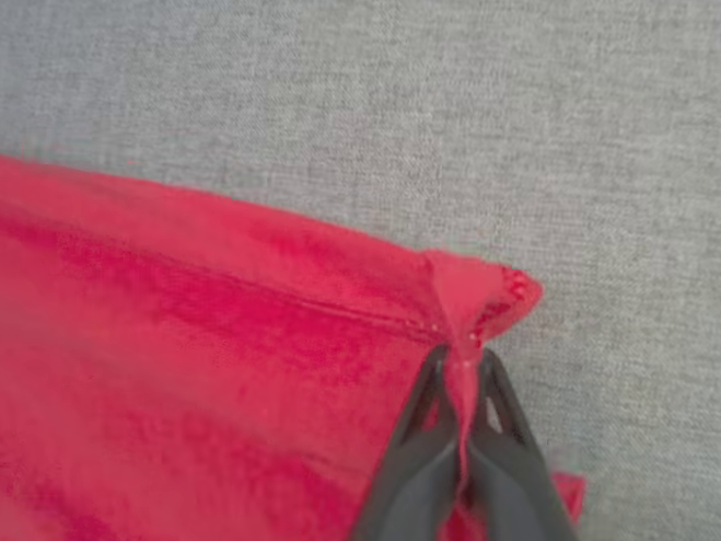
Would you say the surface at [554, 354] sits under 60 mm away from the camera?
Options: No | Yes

No

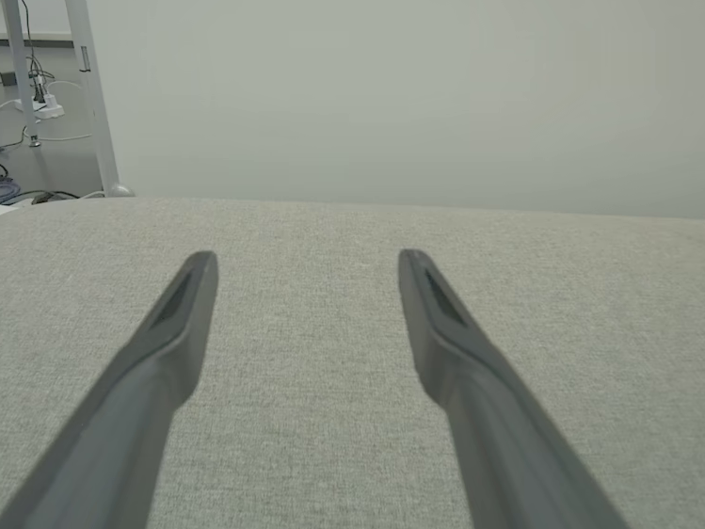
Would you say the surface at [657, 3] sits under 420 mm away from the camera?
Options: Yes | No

No

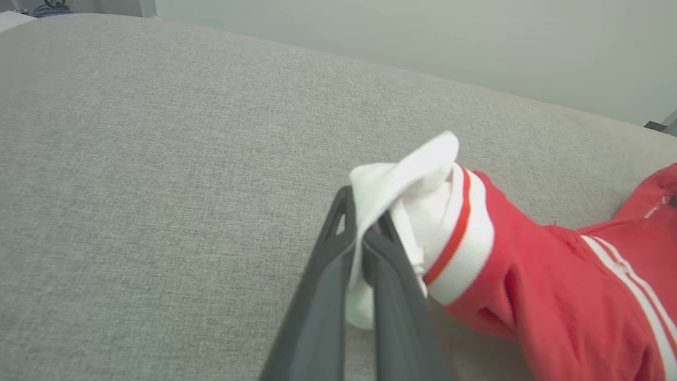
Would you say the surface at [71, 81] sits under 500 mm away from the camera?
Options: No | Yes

Yes

